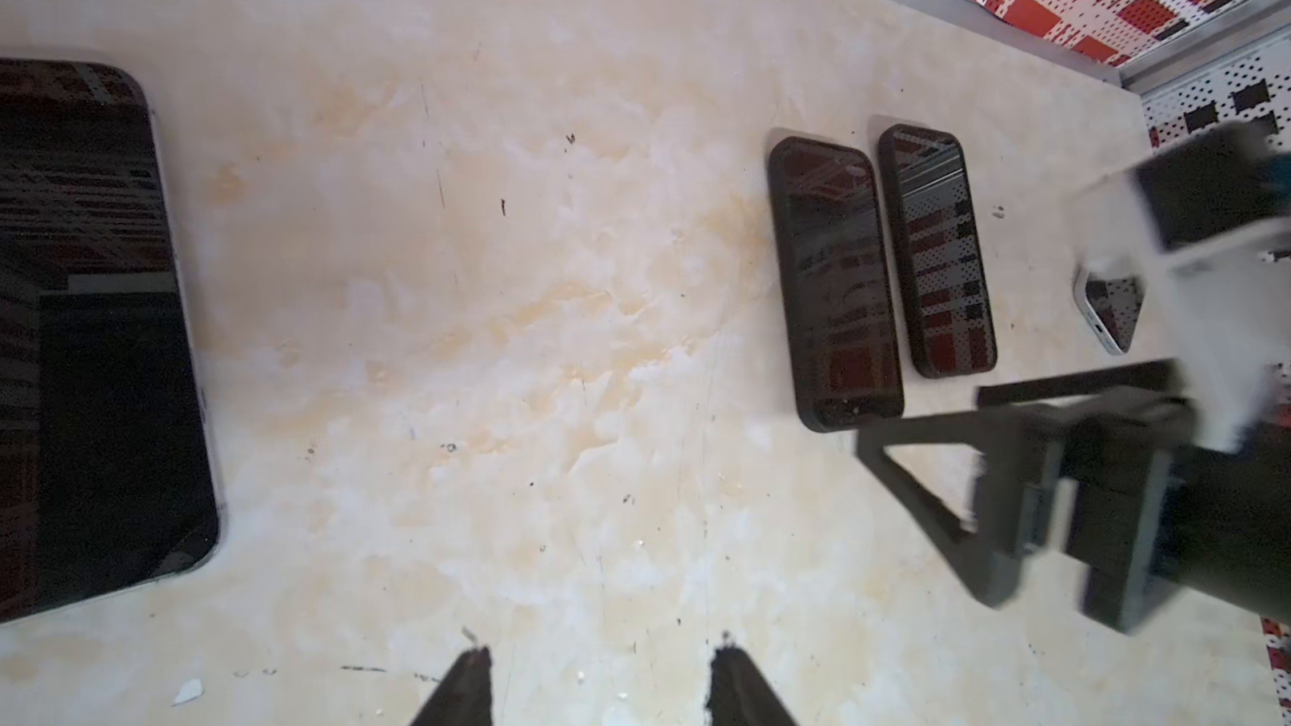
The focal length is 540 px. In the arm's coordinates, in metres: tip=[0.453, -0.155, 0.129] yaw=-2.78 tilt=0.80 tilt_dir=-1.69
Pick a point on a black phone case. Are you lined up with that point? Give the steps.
Black phone case: at (806, 391)
Spot straight below the gripper: (457, 594)
Error right in the image ≈ 0.167 m
Error up in the image ≈ 0.081 m
Image right, in the arm's axes = (cos(yaw), sin(yaw)) = (cos(-2.78), sin(-2.78)) = (-0.935, -0.354)
Image up, in the arm's axes = (-sin(yaw), cos(yaw)) = (0.354, -0.935)
Move = error right * image right + error up * image up = 0.167 * (-0.935, -0.354) + 0.081 * (0.354, -0.935) = (-0.127, -0.135) m
New position = tip + move = (0.453, -0.155) + (-0.127, -0.135) = (0.326, -0.290) m
Length of the move = sqrt((-0.127)^2 + (-0.135)^2) = 0.185 m
Lined up (within 0.02 m)? 0.185 >= 0.02, so no
